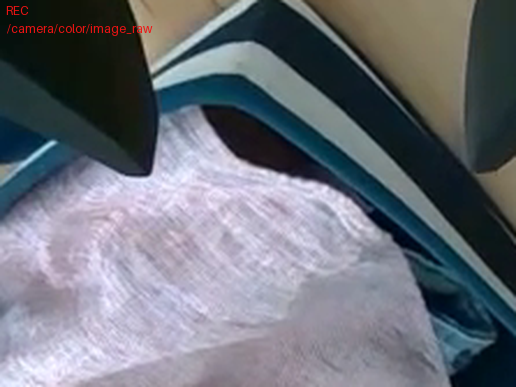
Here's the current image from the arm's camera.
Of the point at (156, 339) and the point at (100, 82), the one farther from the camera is the point at (156, 339).
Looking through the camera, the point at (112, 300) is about 272 millimeters away.
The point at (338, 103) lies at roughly 247 millimeters from the camera.
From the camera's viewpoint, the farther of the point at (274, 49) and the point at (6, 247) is the point at (6, 247).
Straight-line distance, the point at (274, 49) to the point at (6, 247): 126 millimeters.
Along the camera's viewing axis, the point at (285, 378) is 326 millimeters out.
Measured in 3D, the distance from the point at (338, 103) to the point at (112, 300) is 105 millimeters.
